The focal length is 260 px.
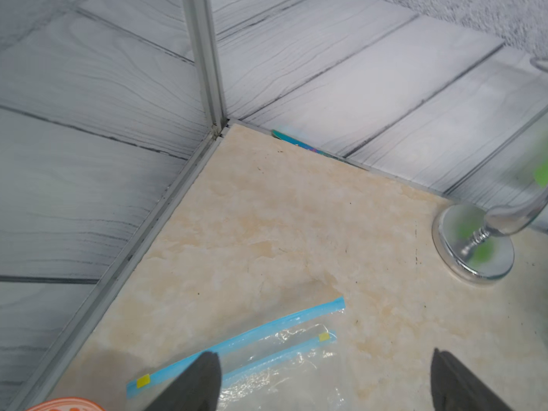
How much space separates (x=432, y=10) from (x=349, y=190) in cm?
26.7

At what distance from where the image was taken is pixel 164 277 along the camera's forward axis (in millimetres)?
374

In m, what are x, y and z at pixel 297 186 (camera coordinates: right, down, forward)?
(0.046, -0.031, 0.464)

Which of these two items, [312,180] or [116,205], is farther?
[312,180]

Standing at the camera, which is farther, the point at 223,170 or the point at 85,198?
the point at 223,170

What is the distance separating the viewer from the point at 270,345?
330 millimetres

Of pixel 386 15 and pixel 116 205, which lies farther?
pixel 116 205

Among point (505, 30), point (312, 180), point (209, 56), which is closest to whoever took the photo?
point (505, 30)

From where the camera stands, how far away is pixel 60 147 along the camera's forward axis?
29.8 centimetres

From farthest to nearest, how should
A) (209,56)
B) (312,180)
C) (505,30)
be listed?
1. (312,180)
2. (209,56)
3. (505,30)

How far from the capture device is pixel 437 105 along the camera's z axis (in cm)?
35.7

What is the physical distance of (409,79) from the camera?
0.344 meters

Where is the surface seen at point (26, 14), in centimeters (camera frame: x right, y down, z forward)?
(-20.0, -14.8, 25.5)

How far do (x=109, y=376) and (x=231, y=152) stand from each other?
34.2cm

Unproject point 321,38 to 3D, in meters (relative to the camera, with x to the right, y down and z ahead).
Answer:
(0.067, -0.210, 0.347)

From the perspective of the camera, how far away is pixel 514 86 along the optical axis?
30.4 centimetres

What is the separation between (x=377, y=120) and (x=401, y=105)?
0.134 ft

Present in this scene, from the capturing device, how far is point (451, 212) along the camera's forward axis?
42.9cm

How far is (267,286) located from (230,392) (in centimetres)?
12.1

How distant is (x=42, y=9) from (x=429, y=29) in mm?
395

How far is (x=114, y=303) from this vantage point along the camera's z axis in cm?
35.8

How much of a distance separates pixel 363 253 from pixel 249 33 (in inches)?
13.54

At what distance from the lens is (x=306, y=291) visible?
36.5 cm
